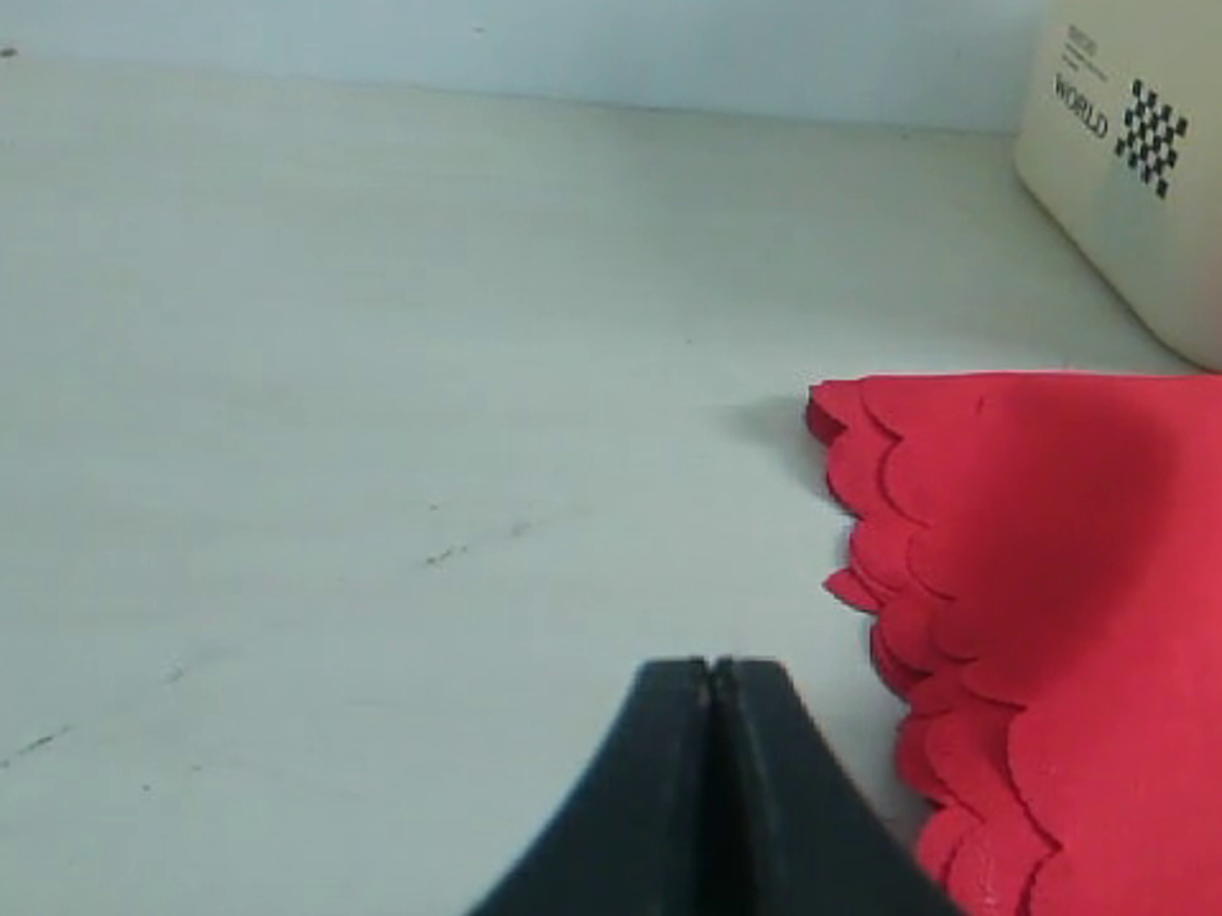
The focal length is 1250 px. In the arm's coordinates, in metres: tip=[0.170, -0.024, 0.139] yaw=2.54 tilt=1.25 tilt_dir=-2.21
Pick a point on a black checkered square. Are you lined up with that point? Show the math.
Black checkered square: at (1156, 126)
Spot straight below the gripper: below the picture
Offset right in the picture ≈ 0.189 m
Offset up in the picture ≈ 0.385 m
Picture right, in the arm's axes = (cos(yaw), sin(yaw)) = (cos(2.54), sin(2.54)) = (-0.824, 0.566)
Picture up, in the arm's axes = (-sin(yaw), cos(yaw)) = (-0.566, -0.824)
Move = offset right × picture right + offset up × picture up = 0.189 × (-0.824, 0.566) + 0.385 × (-0.566, -0.824) = (-0.374, -0.210) m
Goal = tip + move = (0.170, -0.024) + (-0.374, -0.210) = (-0.204, -0.234) m
Distance to move = √((-0.374)² + (-0.210)²) = 0.429 m
Lined up (within 0.02 m)? 0.429 ≥ 0.02, so no
